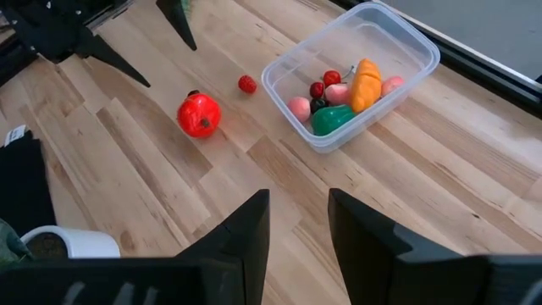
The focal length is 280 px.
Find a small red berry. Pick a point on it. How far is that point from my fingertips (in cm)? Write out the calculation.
Where the fingertips would meet: pixel (303, 199), depth: about 10.9 cm
Small red berry: pixel (247, 84), depth: about 40.5 cm
Forward = object depth - fingertip depth = 40.5 - 10.9 = 29.6 cm
Right of the fingertips: about -5.3 cm
Down from the fingertips: about -12.0 cm
Straight-line distance = sqrt(forward^2 + right^2 + down^2) = sqrt(29.6^2 + (-5.3)^2 + (-12.0)^2) = 32.4 cm
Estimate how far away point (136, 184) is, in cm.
39.9
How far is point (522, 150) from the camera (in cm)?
32.0
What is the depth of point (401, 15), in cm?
40.3
